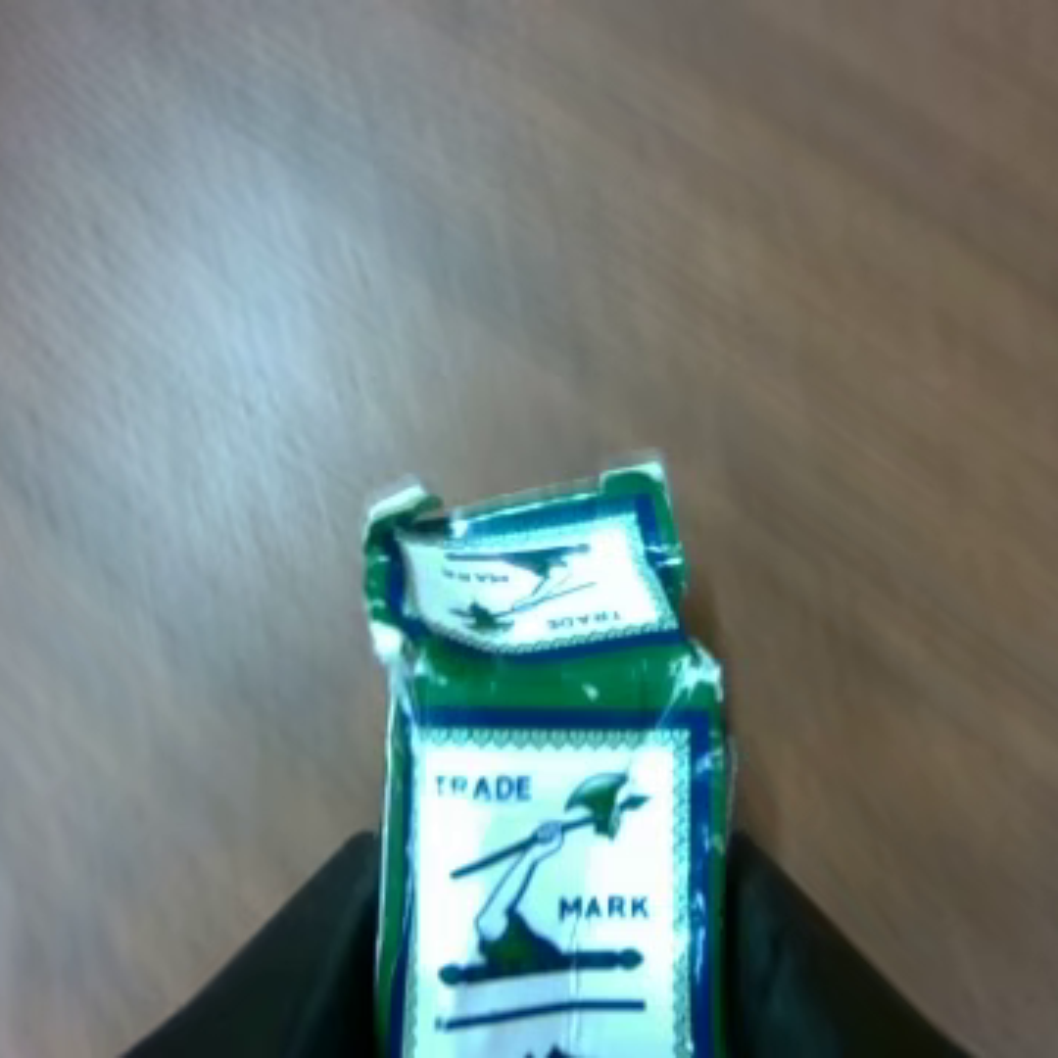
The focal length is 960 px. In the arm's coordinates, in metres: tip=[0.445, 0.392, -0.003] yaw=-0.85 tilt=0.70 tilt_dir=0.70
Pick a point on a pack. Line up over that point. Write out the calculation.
Pack: at (556, 759)
Spot straight below the gripper: (550, 875)
Offset right in the image ≈ 0.000 m
Offset up in the image ≈ 0.011 m
Image right, in the arm's axes = (cos(yaw), sin(yaw)) = (cos(-0.85), sin(-0.85)) = (0.660, -0.751)
Image up, in the arm's axes = (-sin(yaw), cos(yaw)) = (0.751, 0.660)
Move = offset right × image right + offset up × image up = 0.000 × (0.660, -0.751) + 0.011 × (0.751, 0.660) = (0.008, 0.007) m
Goal = tip + move = (0.445, 0.392) + (0.008, 0.007) = (0.453, 0.399) m
Length of the move = √(0.008² + 0.007²) = 0.011 m
Lined up before moving (within 0.02 m)? 0.011 < 0.02, so yes
